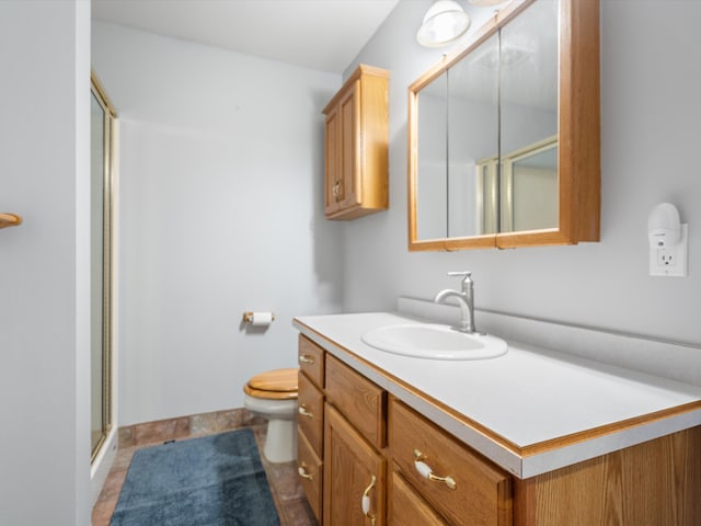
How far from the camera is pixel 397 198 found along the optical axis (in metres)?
1.94

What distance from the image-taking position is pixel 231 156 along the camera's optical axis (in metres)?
2.38

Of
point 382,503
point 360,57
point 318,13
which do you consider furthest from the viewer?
point 360,57

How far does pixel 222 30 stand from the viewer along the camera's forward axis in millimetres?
2162

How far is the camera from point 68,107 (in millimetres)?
1131

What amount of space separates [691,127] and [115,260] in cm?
249

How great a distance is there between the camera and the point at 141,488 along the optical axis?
5.70ft

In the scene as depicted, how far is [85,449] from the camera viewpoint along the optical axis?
1.25 metres

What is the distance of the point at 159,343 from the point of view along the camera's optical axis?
2209 millimetres

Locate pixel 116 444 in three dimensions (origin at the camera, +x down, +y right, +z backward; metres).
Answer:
(1.04, -1.34, -2.07)

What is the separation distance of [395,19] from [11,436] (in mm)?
2399

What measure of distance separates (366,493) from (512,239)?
2.76 feet

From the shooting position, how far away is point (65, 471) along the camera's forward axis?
112cm

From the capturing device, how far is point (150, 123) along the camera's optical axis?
2195 millimetres

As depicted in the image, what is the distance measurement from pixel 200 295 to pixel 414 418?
1885mm

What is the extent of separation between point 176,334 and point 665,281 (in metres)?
2.33

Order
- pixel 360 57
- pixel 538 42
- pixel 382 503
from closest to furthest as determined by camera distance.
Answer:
pixel 382 503 < pixel 538 42 < pixel 360 57

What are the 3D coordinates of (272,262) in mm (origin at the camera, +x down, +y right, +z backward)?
(-4, -536, -2480)

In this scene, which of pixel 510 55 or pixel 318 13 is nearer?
pixel 510 55

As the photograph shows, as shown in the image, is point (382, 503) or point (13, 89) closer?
point (382, 503)

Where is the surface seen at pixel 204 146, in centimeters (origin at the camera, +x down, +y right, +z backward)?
(-75, -93, -232)

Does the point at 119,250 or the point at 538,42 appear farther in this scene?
the point at 119,250

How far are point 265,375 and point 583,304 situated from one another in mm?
1688
